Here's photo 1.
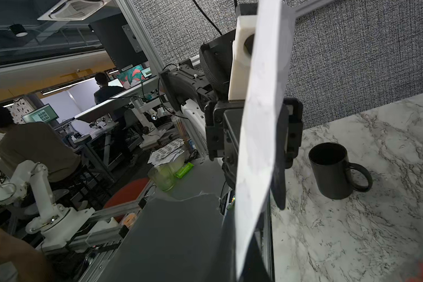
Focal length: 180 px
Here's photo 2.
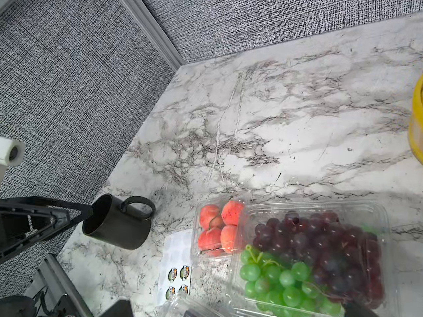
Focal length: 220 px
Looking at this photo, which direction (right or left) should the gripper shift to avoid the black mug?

Right

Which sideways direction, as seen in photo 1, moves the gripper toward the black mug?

Right

